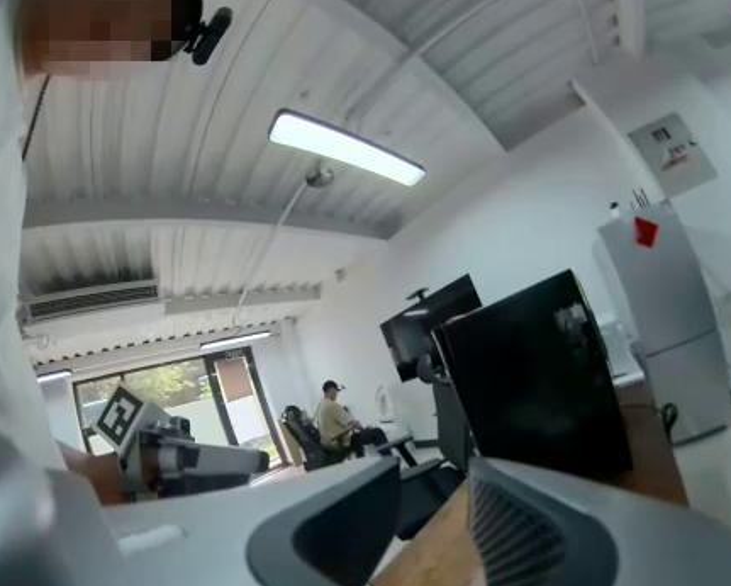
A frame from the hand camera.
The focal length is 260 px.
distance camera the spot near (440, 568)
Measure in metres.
0.31 meters.

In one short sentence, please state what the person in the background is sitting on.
The person is sitting on a dark chair.

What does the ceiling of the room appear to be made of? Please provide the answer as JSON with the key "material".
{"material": "corrugated metal"}

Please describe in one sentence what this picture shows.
The picture shows a tilted, wide-angle view of a white-walled room with dark screens, a grey refrigerator, a seated person in a cap, and gripper parts in the foreground.

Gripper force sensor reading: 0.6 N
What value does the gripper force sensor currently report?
0.6 N

